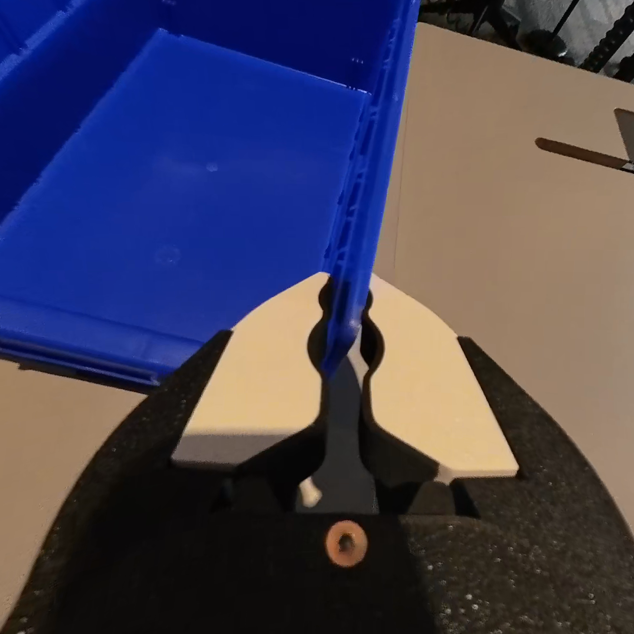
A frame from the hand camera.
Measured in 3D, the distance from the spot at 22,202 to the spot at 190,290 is 11.5cm.
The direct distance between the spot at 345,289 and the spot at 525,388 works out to 18.5cm.
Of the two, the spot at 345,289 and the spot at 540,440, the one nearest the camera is the spot at 540,440.
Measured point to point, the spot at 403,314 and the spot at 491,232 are 24.0cm apart.
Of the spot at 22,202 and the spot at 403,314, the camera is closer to the spot at 403,314.
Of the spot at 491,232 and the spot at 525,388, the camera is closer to the spot at 525,388.
